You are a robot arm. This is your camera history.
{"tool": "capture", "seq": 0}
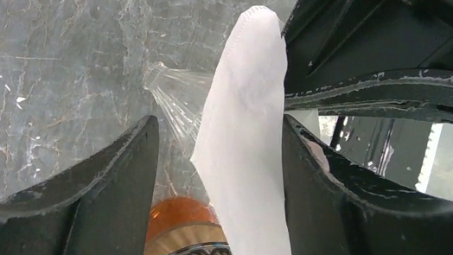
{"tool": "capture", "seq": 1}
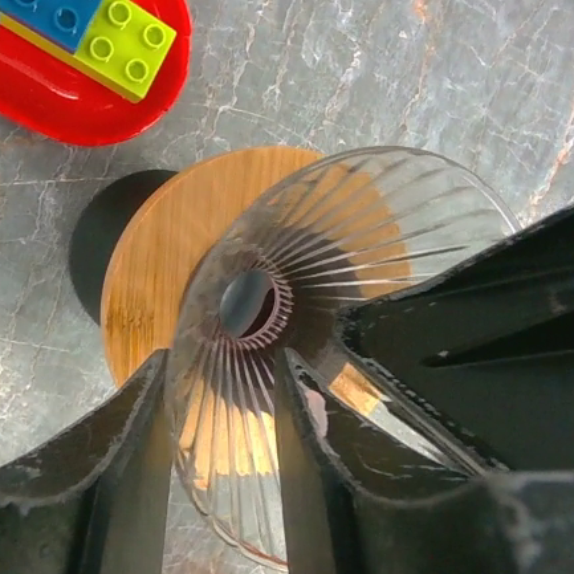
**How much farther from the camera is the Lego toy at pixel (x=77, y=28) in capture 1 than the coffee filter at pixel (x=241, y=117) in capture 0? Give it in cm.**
6.4

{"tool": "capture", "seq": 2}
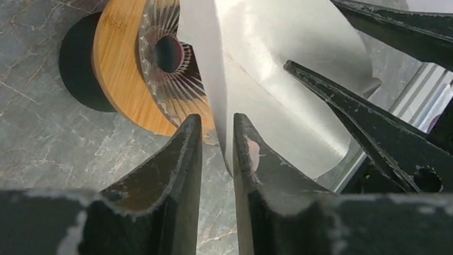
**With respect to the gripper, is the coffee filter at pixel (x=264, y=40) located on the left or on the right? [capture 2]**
right

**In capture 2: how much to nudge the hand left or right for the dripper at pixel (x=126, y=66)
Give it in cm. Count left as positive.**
4.9

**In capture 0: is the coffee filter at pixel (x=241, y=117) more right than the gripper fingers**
yes

